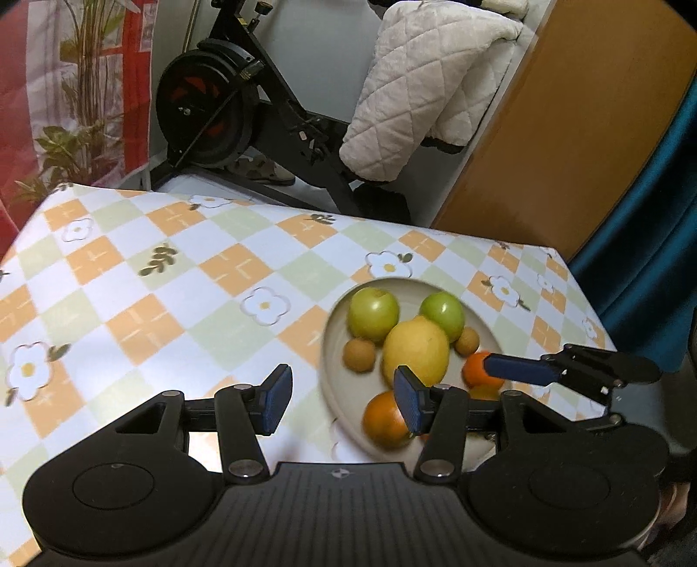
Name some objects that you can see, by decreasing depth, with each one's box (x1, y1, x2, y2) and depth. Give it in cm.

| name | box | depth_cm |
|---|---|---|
| shoe | [228, 155, 295, 186] | 123.9 |
| black exercise bike | [153, 0, 410, 224] | 87.6 |
| white quilted blanket | [339, 0, 522, 181] | 53.5 |
| small brown fruit | [455, 327, 480, 358] | 30.9 |
| green apple | [419, 291, 465, 343] | 30.1 |
| orange fruit | [461, 351, 504, 390] | 28.6 |
| green apple | [348, 287, 399, 343] | 27.2 |
| small brown fruit | [342, 338, 376, 372] | 26.6 |
| round beige bowl | [320, 277, 501, 474] | 26.0 |
| orange fruit | [362, 390, 412, 450] | 21.8 |

